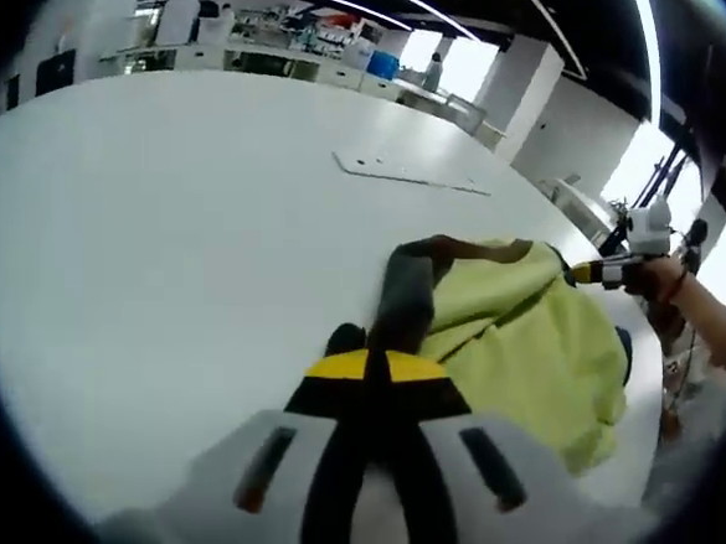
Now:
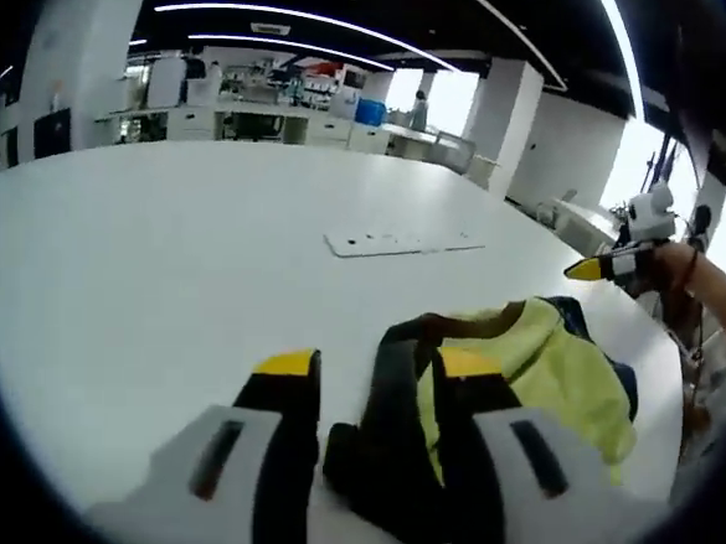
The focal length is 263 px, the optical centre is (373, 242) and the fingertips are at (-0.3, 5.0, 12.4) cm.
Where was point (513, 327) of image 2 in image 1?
[521, 260]
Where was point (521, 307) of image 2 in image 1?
[529, 246]
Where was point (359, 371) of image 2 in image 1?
[369, 278]
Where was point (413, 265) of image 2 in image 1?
[421, 194]
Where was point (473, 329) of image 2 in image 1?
[485, 252]
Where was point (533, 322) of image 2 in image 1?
[539, 261]
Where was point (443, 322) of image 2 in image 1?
[455, 244]
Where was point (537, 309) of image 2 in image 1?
[543, 252]
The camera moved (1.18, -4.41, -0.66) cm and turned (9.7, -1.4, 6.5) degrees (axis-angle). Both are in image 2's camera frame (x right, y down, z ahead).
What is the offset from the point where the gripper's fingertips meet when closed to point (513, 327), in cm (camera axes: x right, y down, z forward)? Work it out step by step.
In image 1: (521, 260)
Lens distortion: too large to triangulate
Depth: about 22.0 cm
Right of the camera: about 13.6 cm
Down from the camera: about 8.4 cm
Offset = (right, down, depth) - fingertips = (13.6, 8.4, 22.0) - (-0.3, 5.0, 12.4) = (13.9, 3.4, 9.6) cm
Between the fingers? no
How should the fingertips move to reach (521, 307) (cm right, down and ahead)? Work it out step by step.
In image 1: (529, 246)
Lens distortion: too large to triangulate
Depth: about 23.6 cm
Right of the camera: about 15.4 cm
Down from the camera: about 6.9 cm
Offset = (right, down, depth) - fingertips = (15.4, 6.9, 23.6) - (-0.3, 5.0, 12.4) = (15.7, 1.9, 11.2) cm
Between the fingers? no
